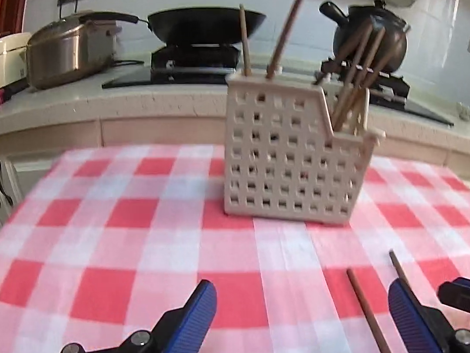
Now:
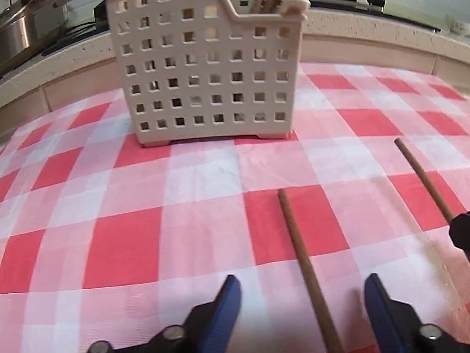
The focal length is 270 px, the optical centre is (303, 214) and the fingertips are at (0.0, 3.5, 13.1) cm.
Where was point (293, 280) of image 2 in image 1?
[364, 330]
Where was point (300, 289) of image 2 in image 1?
[370, 336]
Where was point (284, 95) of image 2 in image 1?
[350, 196]
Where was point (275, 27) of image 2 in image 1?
[356, 147]
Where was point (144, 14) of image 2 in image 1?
[260, 111]
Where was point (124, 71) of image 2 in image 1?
[231, 152]
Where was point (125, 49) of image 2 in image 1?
[235, 134]
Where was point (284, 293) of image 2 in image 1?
[360, 338]
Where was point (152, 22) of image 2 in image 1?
[266, 120]
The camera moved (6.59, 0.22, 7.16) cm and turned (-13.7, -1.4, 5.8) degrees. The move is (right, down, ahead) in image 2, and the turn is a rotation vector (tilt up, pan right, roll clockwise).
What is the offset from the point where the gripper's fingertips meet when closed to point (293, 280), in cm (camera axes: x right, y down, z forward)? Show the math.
Same point in image 1: (364, 330)
Lens distortion: too large to triangulate
Estimated depth ≈ 14.1 cm
Right of the camera = (x - centre x) × depth / focal length = (293 - 303) × 14.1 / 270 = -0.5 cm
Down from the camera = (y - centre y) × depth / focal length = (280 - 214) × 14.1 / 270 = 3.4 cm
From the fingertips = (right, down, depth) - fingertips = (-0.5, 3.4, 14.1) - (0.0, 3.5, 13.1) = (-0.5, -0.1, 1.0) cm
Is that point where the fingertips would close? maybe
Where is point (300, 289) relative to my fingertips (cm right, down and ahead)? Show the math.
Same point in image 1: (370, 336)
Lens distortion: too large to triangulate
Estimated depth ≈ 13.8 cm
Right of the camera = (x - centre x) × depth / focal length = (300 - 303) × 13.8 / 270 = -0.2 cm
Down from the camera = (y - centre y) × depth / focal length = (289 - 214) × 13.8 / 270 = 3.8 cm
From the fingertips = (right, down, depth) - fingertips = (-0.2, 3.8, 13.8) - (0.0, 3.5, 13.1) = (-0.2, 0.3, 0.7) cm
Is that point where the fingertips would close? maybe
